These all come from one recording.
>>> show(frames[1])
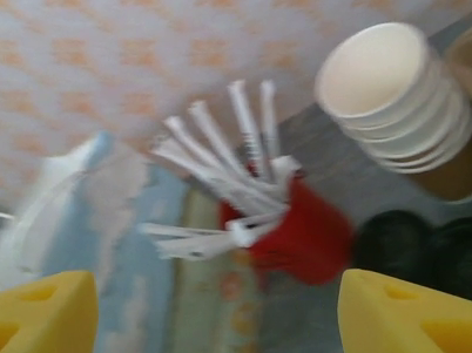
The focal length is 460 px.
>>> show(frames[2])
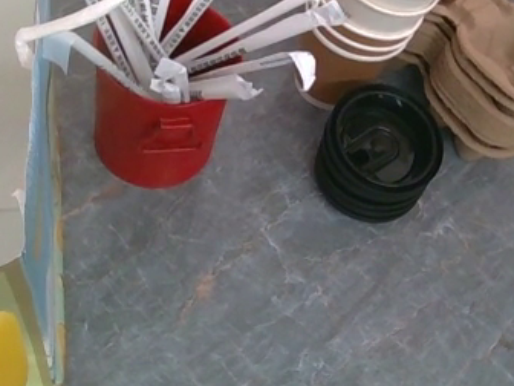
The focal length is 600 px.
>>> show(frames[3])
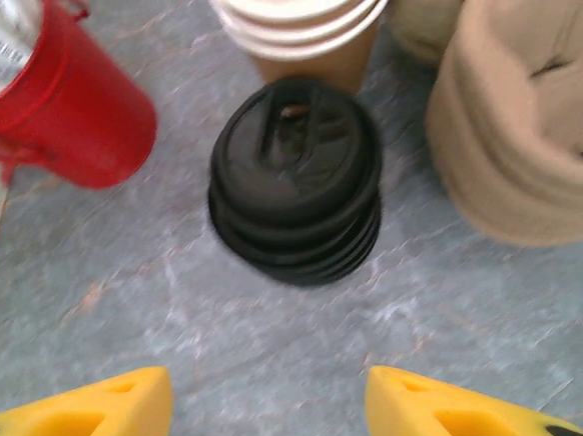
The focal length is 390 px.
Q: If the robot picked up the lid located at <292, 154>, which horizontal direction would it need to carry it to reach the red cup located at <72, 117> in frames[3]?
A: left
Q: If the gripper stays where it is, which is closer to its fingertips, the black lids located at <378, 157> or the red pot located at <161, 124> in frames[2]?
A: red pot
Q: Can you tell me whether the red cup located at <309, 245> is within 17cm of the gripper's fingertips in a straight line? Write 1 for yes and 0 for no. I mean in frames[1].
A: 0
